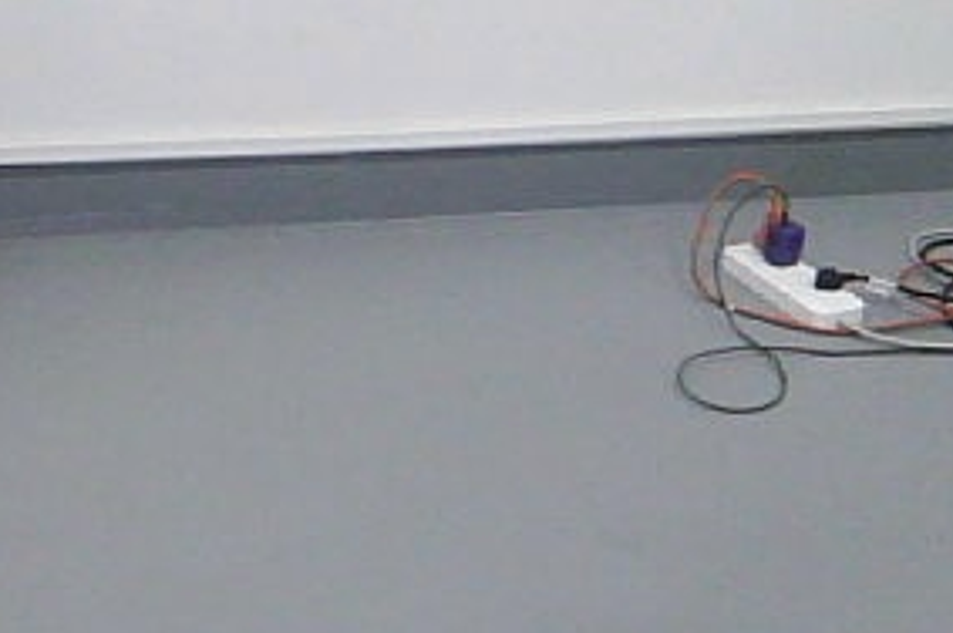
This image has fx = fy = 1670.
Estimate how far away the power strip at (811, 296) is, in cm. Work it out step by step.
Physical size ≈ 19.7 cm
Edge pixels: (723, 265), (862, 314)
Size in the image = sqrt((862 - 723)^2 + (314 - 265)^2) = 147 px
Distance from the camera = focal length * physical size / size in the image = 1670 * 19.7 / 147 = 223.8 cm
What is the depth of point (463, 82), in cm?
232.7
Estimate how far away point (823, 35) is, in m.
2.365
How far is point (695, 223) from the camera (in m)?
2.414
